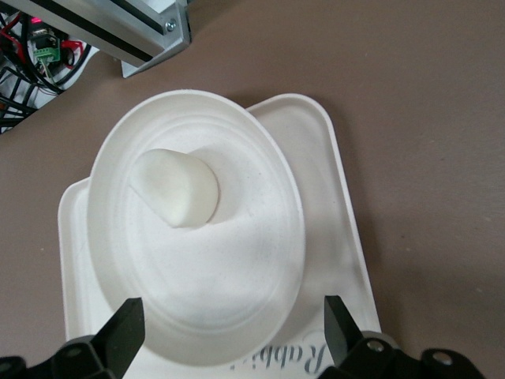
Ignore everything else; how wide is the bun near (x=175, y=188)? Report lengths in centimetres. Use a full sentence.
Side to side, the width of the bun near (x=175, y=188) is about 6.7 centimetres.
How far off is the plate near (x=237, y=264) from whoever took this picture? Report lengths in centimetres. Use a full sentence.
The z-distance from the camera to the plate near (x=237, y=264) is 22.8 centimetres.
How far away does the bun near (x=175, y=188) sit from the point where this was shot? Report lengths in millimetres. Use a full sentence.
The bun near (x=175, y=188) appears at a camera distance of 194 millimetres.
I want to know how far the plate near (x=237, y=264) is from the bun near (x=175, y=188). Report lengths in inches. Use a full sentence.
Going straight from the plate near (x=237, y=264) to the bun near (x=175, y=188) covers 3.0 inches.
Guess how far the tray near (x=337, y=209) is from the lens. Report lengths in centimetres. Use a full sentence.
The tray near (x=337, y=209) is at a depth of 19.5 centimetres.
